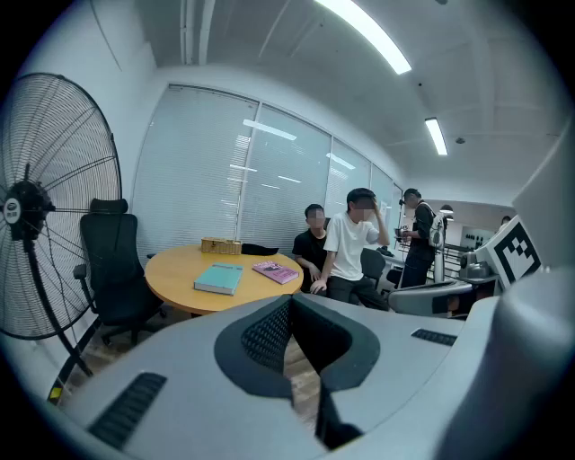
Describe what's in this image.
A fisheye view of an office-like room with a round wooden table, a fan, a black chair, a glass wall with blinds and a few people, with grey robot or gripper parts in the foreground.
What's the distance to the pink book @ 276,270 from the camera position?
73.7 centimetres
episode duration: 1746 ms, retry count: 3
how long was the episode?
1746 ms
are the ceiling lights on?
Yes, the ceiling lights are on.
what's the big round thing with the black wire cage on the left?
It's a large fan on a stand.
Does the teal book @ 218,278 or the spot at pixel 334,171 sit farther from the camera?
The spot at pixel 334,171
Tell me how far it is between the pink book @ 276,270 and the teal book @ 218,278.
31.3 centimetres
